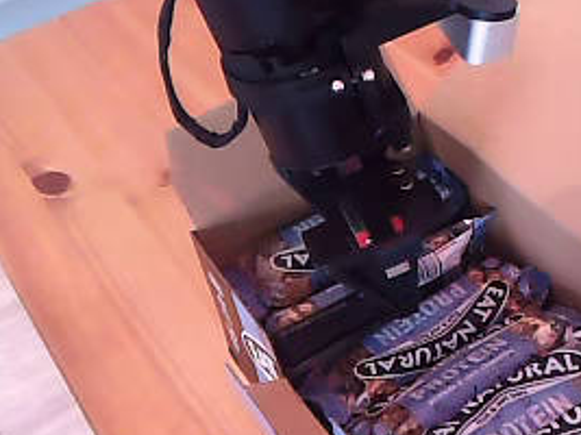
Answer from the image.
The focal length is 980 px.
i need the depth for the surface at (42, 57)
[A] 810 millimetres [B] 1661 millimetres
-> [A]
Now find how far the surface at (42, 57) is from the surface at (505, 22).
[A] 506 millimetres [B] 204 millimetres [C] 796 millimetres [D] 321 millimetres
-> [A]
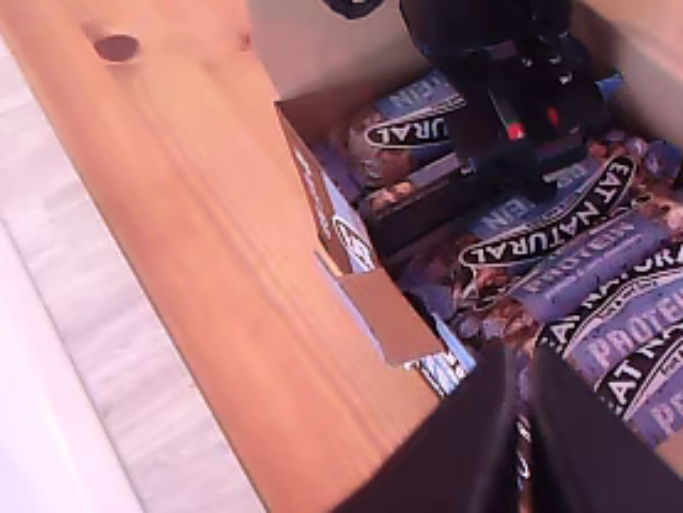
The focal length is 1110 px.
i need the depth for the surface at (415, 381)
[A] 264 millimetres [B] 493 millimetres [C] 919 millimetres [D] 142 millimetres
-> [B]
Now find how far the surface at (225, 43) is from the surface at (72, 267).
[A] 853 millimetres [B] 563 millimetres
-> [A]
